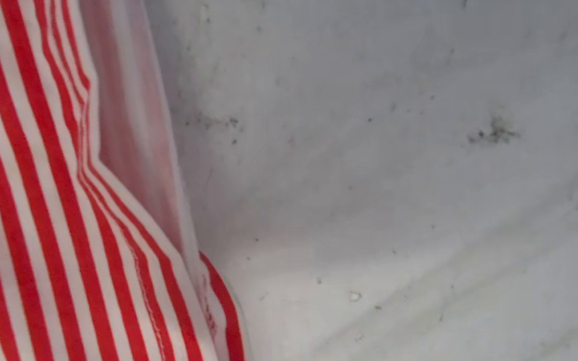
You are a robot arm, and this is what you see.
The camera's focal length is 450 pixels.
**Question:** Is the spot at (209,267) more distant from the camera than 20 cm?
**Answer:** no

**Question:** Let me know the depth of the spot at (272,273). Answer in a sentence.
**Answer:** The spot at (272,273) sits about 14.4 cm away.

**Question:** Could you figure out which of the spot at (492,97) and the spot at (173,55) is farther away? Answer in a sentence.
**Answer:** I think the spot at (492,97).

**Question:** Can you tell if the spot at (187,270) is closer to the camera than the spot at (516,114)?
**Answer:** yes

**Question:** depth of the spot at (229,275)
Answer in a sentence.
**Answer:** The depth is 14.2 cm.

